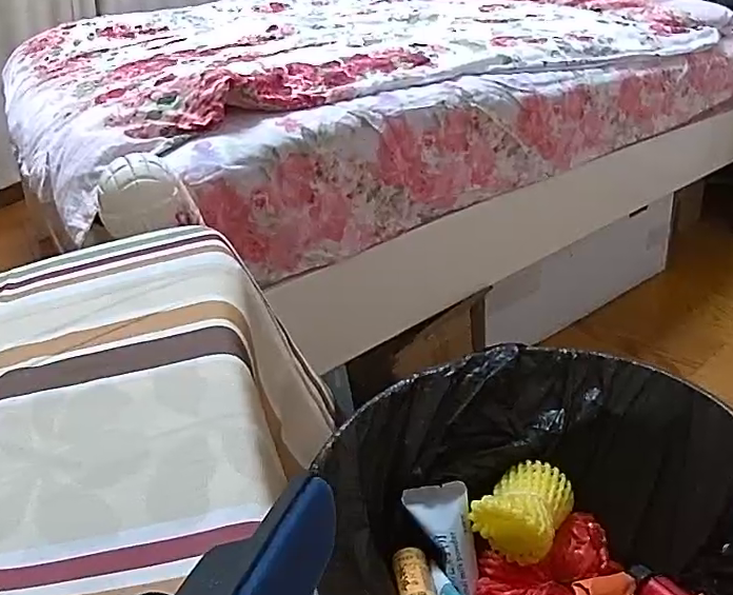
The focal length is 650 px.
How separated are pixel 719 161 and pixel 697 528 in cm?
146.0

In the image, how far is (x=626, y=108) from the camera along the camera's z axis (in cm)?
114.5

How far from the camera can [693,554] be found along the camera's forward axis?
346mm

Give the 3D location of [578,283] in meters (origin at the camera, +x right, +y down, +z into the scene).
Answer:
(0.455, -0.031, 1.347)

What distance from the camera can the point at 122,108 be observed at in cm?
78.5

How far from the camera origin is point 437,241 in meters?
1.00

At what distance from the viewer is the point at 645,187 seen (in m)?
1.31

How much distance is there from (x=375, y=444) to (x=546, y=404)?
11.7 cm

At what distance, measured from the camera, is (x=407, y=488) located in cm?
40.3

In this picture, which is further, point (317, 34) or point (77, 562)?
point (317, 34)

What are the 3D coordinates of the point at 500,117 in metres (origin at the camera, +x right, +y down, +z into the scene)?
(0.200, -0.281, 0.968)

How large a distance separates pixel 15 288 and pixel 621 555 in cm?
48.4

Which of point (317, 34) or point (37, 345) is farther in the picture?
point (317, 34)

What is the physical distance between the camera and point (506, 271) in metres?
1.13

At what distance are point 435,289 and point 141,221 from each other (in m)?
0.53

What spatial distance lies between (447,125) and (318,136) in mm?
214

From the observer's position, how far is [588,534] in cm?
38.0

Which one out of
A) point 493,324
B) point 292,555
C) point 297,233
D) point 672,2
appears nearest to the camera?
point 292,555

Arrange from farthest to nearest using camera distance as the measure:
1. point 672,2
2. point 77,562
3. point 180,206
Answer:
point 672,2 → point 180,206 → point 77,562

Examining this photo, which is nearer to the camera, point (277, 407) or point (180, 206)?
point (277, 407)

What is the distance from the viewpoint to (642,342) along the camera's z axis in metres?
1.31

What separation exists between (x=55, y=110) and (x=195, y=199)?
0.56 meters

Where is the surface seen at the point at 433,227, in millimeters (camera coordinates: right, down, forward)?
(100, -106, 984)
